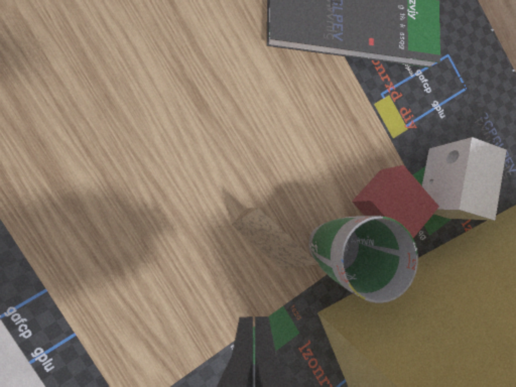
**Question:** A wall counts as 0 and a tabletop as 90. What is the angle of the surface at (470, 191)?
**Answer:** 90°.

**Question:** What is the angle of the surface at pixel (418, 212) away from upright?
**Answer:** 90°.

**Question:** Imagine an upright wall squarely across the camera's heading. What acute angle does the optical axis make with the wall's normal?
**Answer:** 79°.

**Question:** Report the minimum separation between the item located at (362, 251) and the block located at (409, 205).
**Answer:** 20 mm.

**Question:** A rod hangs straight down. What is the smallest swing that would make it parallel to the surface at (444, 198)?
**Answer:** 0°.

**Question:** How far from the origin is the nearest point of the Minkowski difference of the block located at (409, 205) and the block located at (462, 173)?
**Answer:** 5 mm.

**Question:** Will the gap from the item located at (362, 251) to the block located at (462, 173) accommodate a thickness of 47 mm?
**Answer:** Yes.

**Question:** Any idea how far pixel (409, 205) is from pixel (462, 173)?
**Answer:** 53 mm.

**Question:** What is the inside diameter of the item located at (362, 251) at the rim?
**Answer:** 53 mm.

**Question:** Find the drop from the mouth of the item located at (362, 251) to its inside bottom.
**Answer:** 74 mm.

